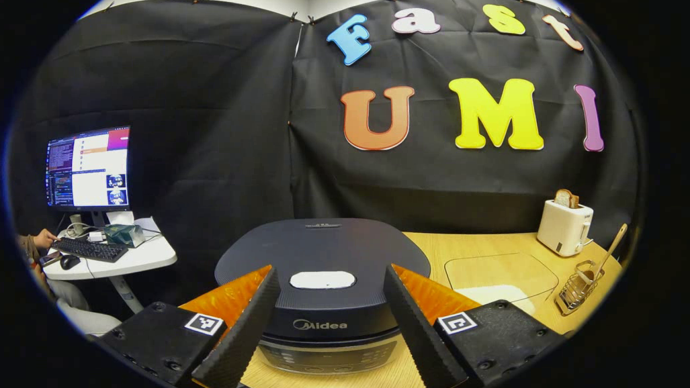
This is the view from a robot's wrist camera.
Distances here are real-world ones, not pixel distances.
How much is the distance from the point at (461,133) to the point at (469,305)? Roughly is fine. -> 0.70 m
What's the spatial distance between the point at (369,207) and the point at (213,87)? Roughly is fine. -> 0.88 m
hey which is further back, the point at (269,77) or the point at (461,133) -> the point at (269,77)
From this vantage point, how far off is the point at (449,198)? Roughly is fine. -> 0.68 m
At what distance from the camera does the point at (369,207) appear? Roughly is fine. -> 0.83 m
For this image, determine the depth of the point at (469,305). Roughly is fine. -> 0.08 m
